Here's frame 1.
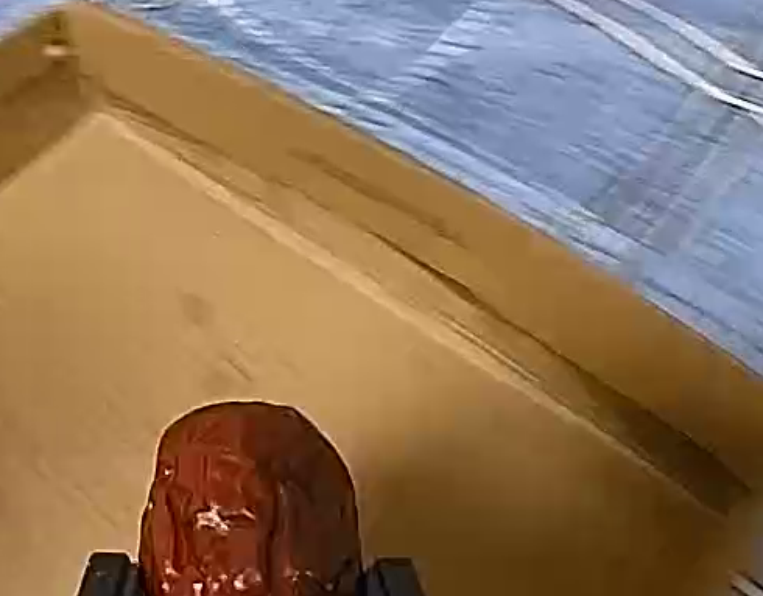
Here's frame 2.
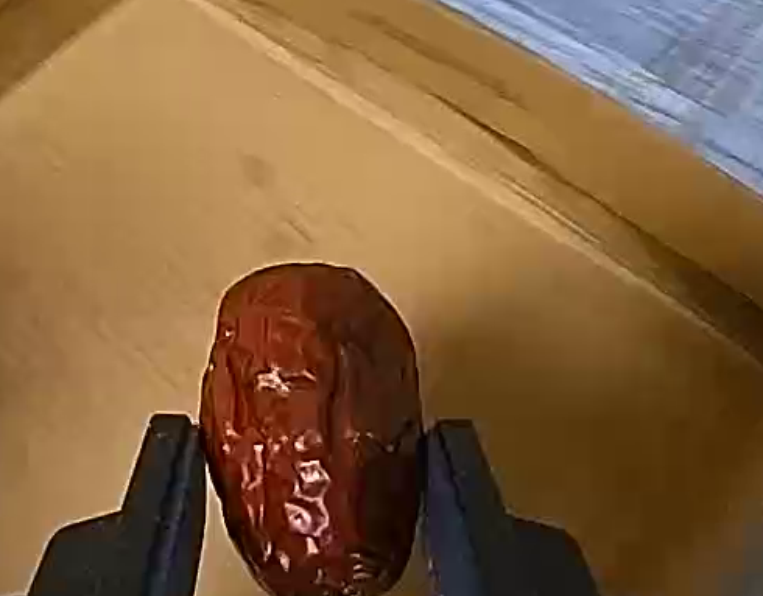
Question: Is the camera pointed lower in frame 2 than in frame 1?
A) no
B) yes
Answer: B)

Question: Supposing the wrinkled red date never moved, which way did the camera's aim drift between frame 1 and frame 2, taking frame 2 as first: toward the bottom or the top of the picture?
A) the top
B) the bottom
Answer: A)

